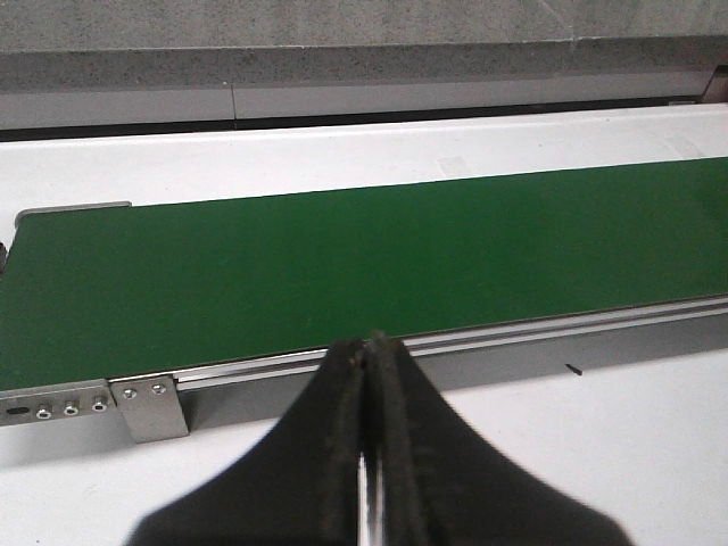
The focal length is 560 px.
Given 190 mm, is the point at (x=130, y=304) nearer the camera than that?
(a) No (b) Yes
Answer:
(a)
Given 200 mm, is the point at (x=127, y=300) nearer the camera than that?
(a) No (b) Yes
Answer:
(a)
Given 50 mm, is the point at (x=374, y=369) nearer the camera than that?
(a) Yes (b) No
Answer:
(b)
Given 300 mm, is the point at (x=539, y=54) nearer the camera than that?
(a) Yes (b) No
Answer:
(b)
